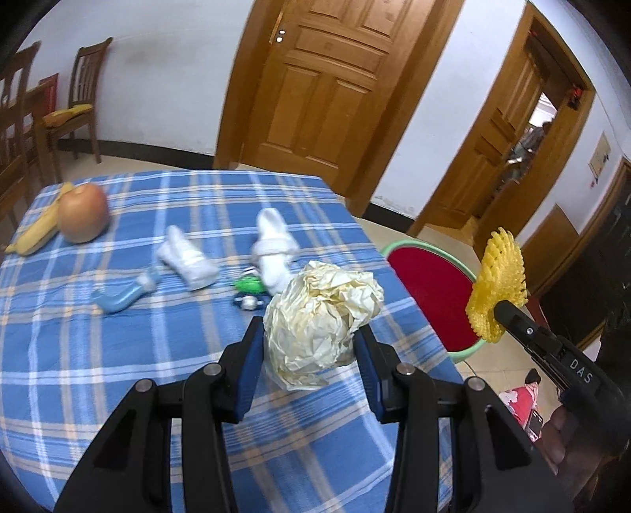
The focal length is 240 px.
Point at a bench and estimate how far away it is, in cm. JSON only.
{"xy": [118, 354], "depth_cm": 14.2}
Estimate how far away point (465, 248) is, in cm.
183.8
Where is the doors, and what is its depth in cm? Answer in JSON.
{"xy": [327, 86], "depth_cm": 116.3}
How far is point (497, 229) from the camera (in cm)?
168.0
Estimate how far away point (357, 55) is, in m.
0.999
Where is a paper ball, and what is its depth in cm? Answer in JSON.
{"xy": [321, 319], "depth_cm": 9.6}
